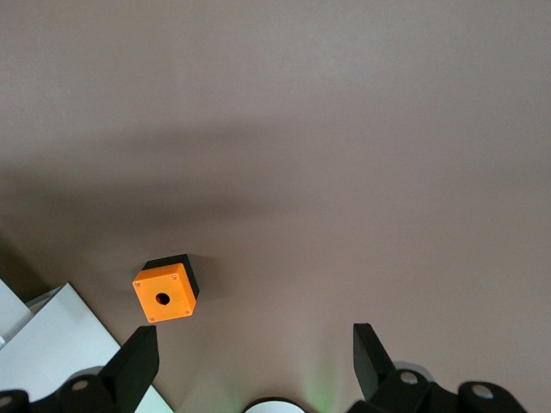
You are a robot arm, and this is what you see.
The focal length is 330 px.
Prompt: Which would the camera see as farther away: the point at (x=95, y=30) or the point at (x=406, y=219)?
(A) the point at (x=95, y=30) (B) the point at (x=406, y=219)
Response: B

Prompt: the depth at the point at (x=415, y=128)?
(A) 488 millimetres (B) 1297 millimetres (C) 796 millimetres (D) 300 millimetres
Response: A

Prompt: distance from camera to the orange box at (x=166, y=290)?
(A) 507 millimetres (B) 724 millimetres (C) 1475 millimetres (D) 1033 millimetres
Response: A

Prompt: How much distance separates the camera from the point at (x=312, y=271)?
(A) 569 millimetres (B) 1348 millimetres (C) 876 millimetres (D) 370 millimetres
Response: A

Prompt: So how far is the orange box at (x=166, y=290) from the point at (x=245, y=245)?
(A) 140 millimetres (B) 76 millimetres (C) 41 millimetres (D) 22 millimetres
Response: A

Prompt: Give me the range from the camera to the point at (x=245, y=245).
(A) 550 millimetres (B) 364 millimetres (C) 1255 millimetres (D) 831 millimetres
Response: A

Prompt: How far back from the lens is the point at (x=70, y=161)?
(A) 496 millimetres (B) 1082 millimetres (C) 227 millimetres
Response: A

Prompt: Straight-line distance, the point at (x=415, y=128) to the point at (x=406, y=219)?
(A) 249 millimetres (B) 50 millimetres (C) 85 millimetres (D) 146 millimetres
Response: D

